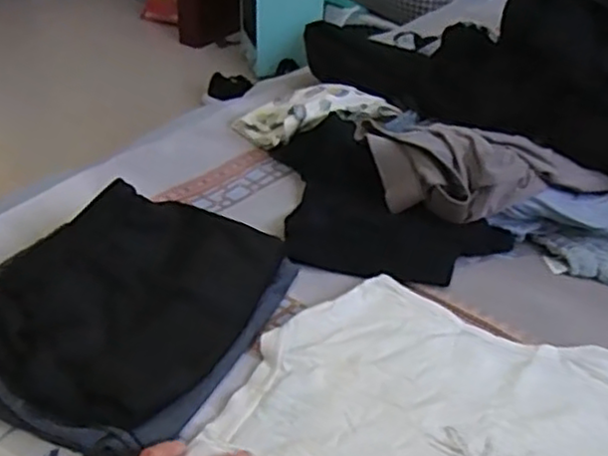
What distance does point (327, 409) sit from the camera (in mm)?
606

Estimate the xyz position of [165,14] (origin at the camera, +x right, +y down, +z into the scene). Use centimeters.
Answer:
(-53.7, -83.0, 271.3)

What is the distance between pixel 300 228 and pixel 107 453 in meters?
0.339

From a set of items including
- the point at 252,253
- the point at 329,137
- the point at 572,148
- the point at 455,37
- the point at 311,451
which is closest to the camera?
the point at 311,451

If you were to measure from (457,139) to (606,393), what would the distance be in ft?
1.066

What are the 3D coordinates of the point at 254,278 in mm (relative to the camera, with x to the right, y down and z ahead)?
(-50, 50, 703)

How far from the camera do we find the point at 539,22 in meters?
0.813

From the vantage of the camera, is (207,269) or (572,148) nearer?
(207,269)

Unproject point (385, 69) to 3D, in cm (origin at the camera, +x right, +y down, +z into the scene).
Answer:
(12.2, -23.6, 103.6)

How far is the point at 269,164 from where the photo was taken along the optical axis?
95.0 cm

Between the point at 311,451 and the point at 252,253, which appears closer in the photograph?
the point at 311,451

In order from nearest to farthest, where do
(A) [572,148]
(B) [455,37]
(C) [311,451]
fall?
(C) [311,451] < (A) [572,148] < (B) [455,37]

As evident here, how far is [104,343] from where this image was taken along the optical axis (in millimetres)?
614

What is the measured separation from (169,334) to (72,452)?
4.96 inches

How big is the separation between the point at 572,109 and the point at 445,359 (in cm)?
35.1

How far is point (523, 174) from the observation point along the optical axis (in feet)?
2.561

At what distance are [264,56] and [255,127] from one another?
53.14 inches

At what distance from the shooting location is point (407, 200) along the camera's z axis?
0.812 m

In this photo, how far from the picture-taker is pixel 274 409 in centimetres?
60.4

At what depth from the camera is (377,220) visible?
82.0 centimetres

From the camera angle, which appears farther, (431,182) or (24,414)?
(431,182)

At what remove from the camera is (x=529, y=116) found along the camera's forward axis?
838 mm

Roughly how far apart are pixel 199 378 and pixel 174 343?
41 millimetres
